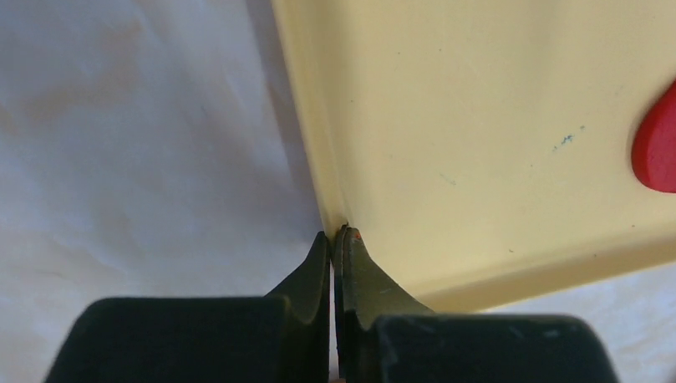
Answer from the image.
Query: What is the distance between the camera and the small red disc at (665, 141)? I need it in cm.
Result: Estimated at 14.9cm.
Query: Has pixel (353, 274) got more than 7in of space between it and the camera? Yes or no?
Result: No.
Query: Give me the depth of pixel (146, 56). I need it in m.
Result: Approximately 0.110m.
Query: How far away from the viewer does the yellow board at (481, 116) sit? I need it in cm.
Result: The yellow board at (481, 116) sits about 13.6cm away.
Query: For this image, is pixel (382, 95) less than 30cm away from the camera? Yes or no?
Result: Yes.
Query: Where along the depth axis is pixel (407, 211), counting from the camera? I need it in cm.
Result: It's 15.3cm away.
